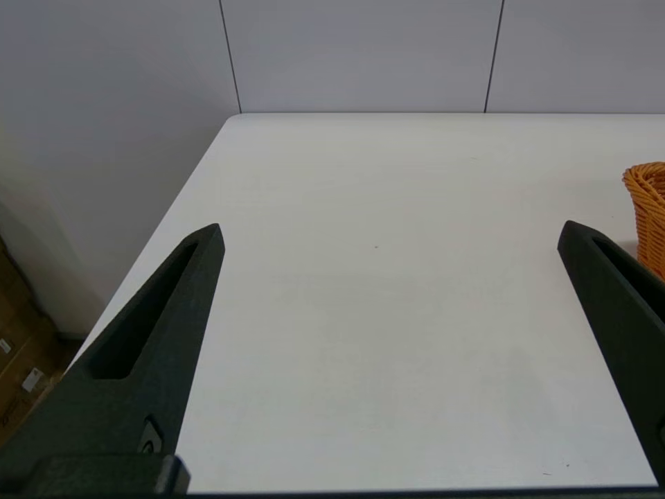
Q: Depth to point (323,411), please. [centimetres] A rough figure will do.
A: 32 cm
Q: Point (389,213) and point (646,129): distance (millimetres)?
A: 476 mm
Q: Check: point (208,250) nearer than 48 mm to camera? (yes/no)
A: no
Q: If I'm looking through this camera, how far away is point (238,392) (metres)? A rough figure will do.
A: 0.34 m
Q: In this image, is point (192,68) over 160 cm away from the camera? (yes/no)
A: no
